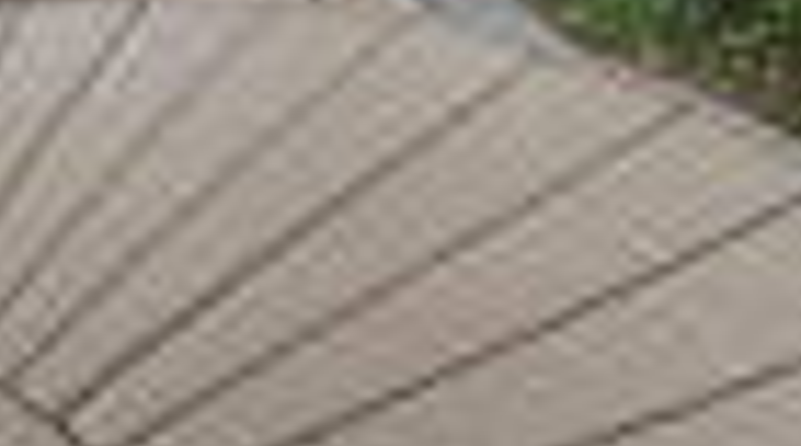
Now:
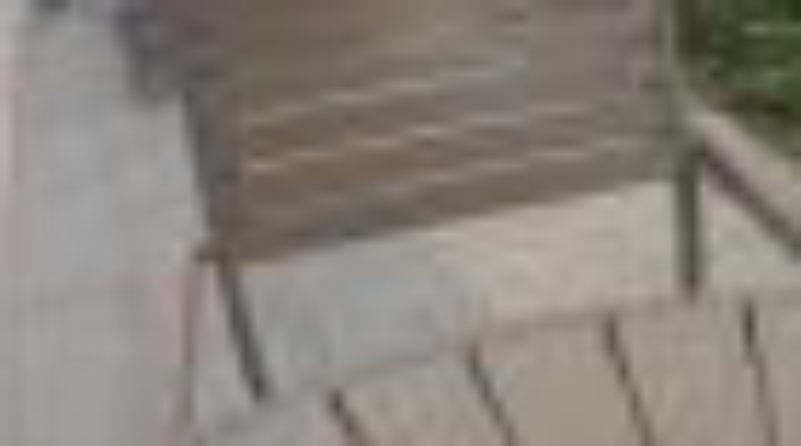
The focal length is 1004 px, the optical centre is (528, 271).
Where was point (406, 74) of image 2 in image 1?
out of view
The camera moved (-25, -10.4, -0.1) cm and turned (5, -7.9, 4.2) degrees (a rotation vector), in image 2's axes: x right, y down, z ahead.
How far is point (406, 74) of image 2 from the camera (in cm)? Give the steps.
In image 1: out of view, so can't triangulate
Estimated depth ≈ 92.9 cm
